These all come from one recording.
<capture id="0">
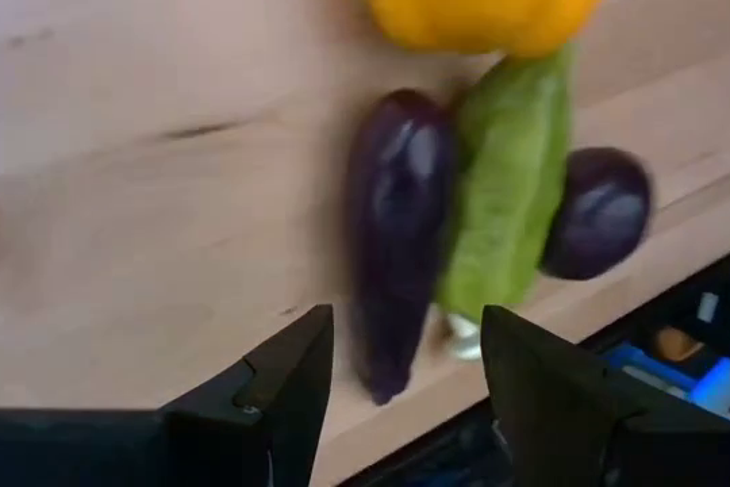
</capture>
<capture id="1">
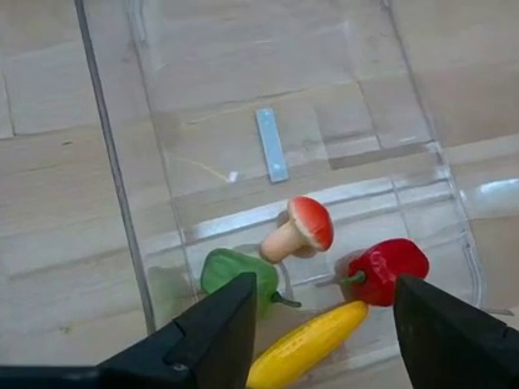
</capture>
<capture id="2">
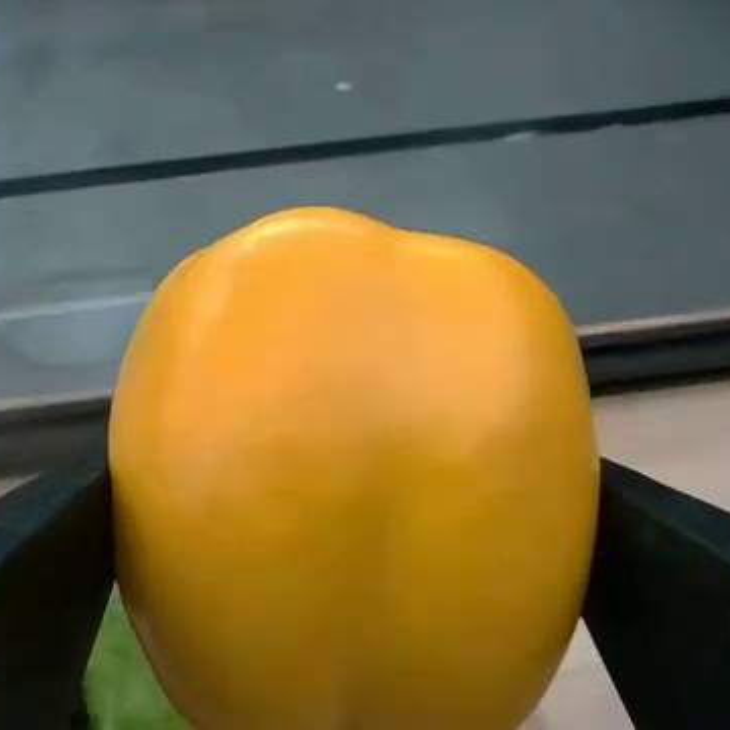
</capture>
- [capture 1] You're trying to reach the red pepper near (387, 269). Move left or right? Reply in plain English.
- Horizontally, the red pepper near (387, 269) is offset from the gripper to the right.
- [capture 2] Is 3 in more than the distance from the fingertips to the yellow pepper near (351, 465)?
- yes
